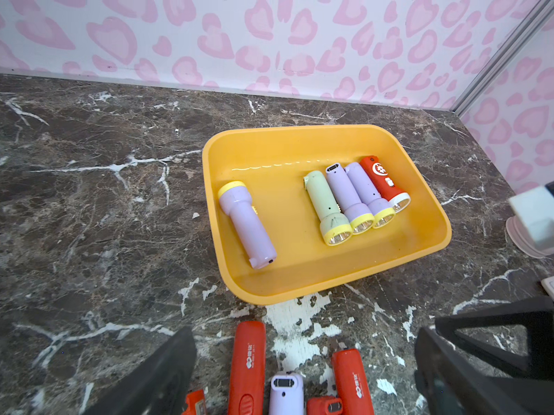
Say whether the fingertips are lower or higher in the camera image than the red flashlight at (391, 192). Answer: lower
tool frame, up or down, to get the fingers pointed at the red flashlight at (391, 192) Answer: down
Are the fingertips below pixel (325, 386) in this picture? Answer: nope
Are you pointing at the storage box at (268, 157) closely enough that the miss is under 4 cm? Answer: nope
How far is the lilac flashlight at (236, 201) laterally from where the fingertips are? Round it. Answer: left: 10 cm
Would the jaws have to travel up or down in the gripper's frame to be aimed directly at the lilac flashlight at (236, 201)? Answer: down
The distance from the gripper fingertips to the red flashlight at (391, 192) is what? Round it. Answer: about 36 cm
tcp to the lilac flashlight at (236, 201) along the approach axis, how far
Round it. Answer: about 24 cm
